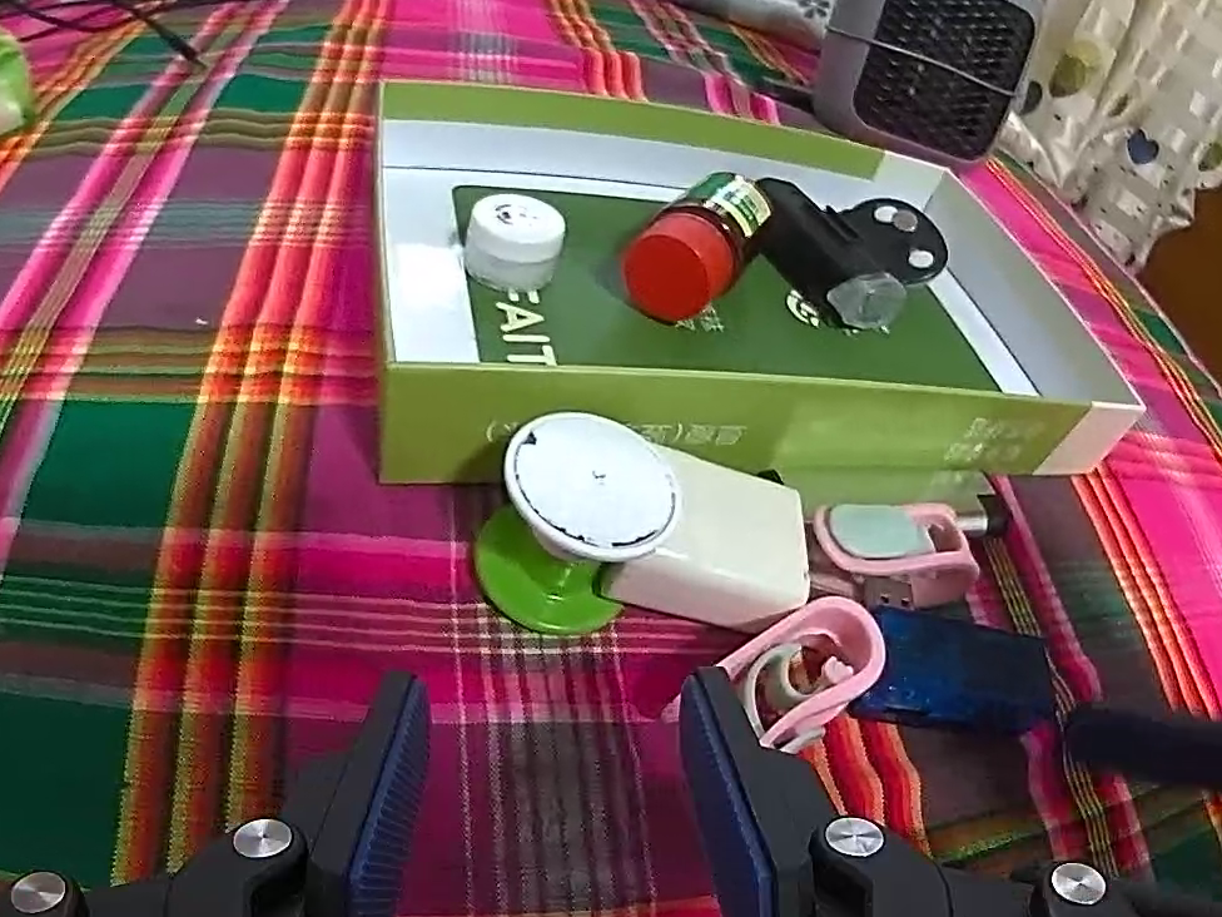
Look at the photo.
Suppose the planner flips the frame vertically. Which side, right or left, holds the blue block at <959, 668>?
a. right
b. left
a
Starting above the blue block at <959, 668>, does the gripper need to move left in the image to reach the red-capped bottle at <696, 244>?
a. yes
b. no
a
To touch the grey fan heater and then the red-capped bottle at <696, 244>, should the gripper travel to the right or left?
a. right
b. left
b
